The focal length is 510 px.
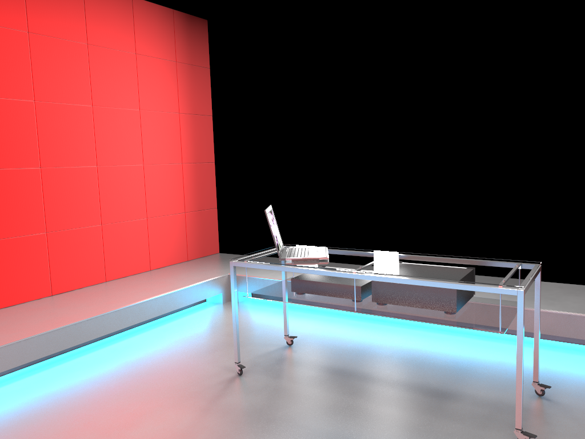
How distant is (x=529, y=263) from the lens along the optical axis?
8.18 feet

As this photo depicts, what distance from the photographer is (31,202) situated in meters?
3.81

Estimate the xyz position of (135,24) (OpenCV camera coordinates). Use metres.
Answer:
(-1.42, -1.75, 4.57)

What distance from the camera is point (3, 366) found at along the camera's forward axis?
288 cm

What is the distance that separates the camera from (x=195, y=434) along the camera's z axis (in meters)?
2.33

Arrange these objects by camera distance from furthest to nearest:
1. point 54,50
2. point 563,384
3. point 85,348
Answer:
1. point 54,50
2. point 85,348
3. point 563,384

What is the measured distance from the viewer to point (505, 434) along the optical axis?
2236 mm

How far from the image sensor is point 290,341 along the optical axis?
340 centimetres

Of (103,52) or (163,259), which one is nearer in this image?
(103,52)

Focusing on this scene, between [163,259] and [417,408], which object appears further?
[163,259]

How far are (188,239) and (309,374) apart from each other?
266 centimetres

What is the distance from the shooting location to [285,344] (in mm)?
3429

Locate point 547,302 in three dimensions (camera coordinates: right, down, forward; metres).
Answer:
(1.69, 0.55, 3.35)

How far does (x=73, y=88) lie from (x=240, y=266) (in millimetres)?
2313

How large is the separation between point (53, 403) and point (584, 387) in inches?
110

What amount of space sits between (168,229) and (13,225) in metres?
1.52

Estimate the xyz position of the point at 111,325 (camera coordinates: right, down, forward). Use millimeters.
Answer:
(-1249, 732, 3499)

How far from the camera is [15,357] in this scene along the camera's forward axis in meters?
2.94

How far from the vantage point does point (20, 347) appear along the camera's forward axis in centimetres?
297

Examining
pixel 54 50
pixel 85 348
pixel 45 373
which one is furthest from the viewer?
pixel 54 50

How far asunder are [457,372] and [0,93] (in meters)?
3.57

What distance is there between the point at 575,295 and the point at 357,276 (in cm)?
194
